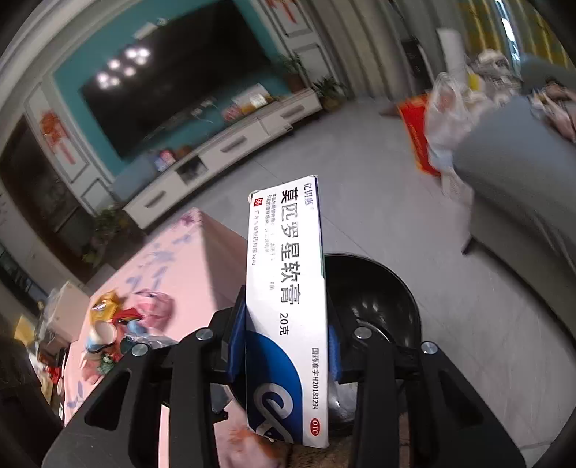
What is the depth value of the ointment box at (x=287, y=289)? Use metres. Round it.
0.09 metres
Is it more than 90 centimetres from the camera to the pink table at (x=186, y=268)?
no
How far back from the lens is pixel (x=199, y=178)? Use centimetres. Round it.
178 centimetres
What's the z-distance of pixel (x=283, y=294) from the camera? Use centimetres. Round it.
9 centimetres
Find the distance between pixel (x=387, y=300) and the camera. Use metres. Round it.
0.24 metres
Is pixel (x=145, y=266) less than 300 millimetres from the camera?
no
